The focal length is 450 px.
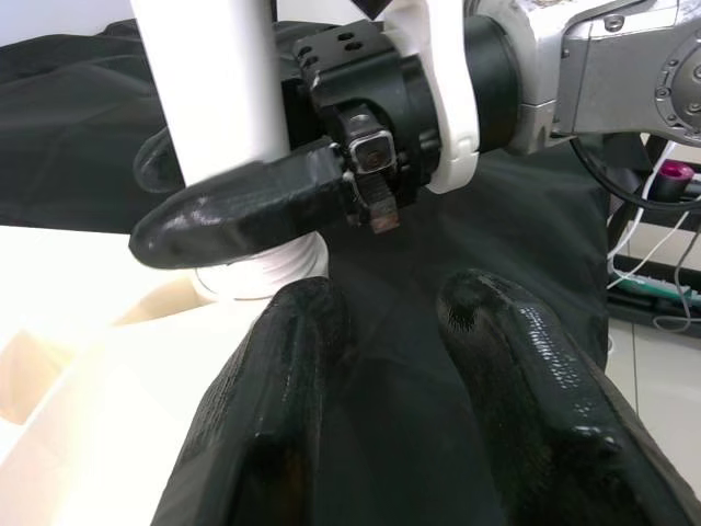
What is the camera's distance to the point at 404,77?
0.12 metres

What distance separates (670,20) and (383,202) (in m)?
0.10

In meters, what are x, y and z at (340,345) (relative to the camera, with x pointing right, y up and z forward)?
(-0.003, -0.019, 0.104)

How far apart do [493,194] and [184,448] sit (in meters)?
0.26

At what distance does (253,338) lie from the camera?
0.07m

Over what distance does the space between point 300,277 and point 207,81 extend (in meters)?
0.06

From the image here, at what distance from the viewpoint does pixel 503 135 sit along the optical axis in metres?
0.14

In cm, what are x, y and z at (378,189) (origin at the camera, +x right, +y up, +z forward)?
(0.7, 2.0, 12.2)

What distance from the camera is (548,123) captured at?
14.4 centimetres

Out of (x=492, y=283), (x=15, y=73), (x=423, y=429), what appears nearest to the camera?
(x=492, y=283)

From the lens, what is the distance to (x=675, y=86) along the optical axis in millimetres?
133

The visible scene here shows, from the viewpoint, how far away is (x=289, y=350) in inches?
2.65

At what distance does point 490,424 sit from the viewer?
2.98 inches

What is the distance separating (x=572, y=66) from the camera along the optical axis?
134mm

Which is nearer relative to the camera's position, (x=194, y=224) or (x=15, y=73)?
(x=194, y=224)

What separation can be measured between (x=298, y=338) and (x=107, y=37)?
0.58 metres

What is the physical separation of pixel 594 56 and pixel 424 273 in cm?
12.9

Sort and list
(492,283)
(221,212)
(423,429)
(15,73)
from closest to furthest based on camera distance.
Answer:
(492,283) → (221,212) → (423,429) → (15,73)

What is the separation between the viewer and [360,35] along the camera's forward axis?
0.13 metres

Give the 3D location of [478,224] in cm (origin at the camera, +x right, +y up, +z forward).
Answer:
(7.3, 2.3, 26.3)

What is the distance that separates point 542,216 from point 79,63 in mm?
492

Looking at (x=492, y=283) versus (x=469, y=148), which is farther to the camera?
(x=469, y=148)

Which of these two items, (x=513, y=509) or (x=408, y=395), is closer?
(x=513, y=509)
